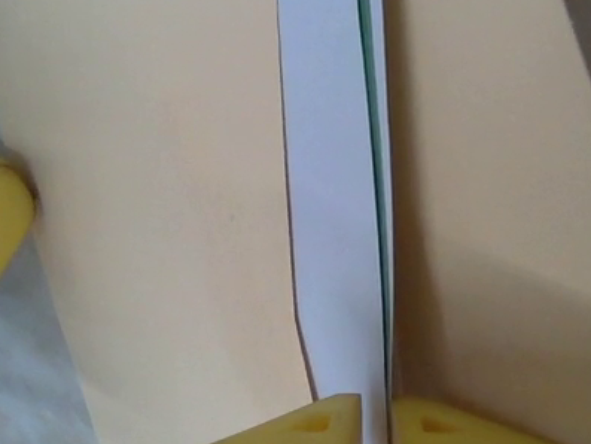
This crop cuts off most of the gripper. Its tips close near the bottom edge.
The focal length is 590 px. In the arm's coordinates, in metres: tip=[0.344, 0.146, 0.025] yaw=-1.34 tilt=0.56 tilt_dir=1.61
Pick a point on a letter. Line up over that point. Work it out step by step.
Letter: pixel (331, 136)
Where the gripper would land: (405, 389)
Error right in the picture ≈ -0.012 m
Error up in the picture ≈ 0.043 m
Picture right, in the arm's axes = (cos(yaw), sin(yaw)) = (cos(-1.34), sin(-1.34)) = (0.229, -0.973)
Picture up, in the arm's axes = (-sin(yaw), cos(yaw)) = (0.973, 0.229)
Move = error right × picture right + error up × picture up = -0.012 × (0.229, -0.973) + 0.043 × (0.973, 0.229) = (0.039, 0.022) m
Target = tip + move = (0.344, 0.146) + (0.039, 0.022) = (0.383, 0.168) m
Length of the move = √(0.039² + 0.022²) = 0.045 m
Lined up before the move (within 0.02 m)? 0.045 ≥ 0.02, so no
